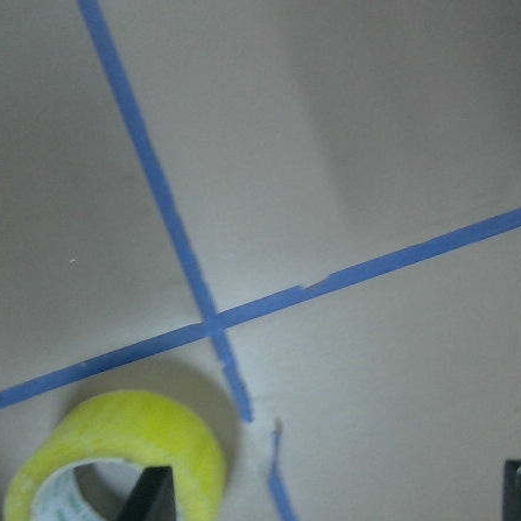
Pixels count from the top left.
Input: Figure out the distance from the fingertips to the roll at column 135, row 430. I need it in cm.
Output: 14.2 centimeters
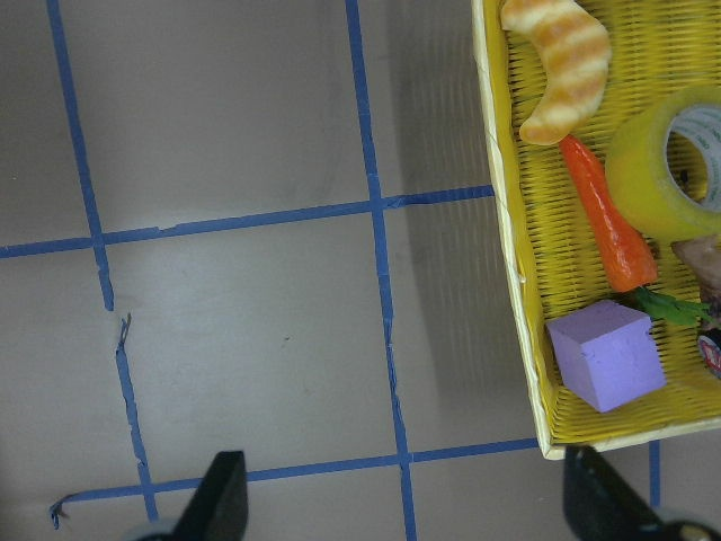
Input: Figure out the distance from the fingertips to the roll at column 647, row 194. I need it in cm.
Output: 31.4 centimeters
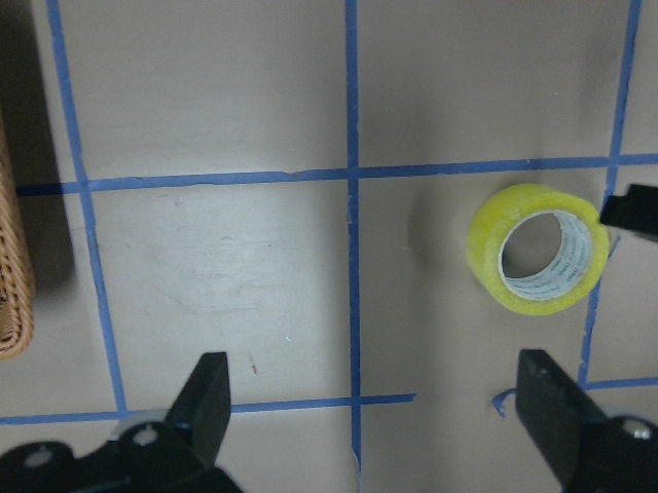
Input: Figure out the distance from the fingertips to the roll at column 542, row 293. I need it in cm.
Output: 31.3 centimeters
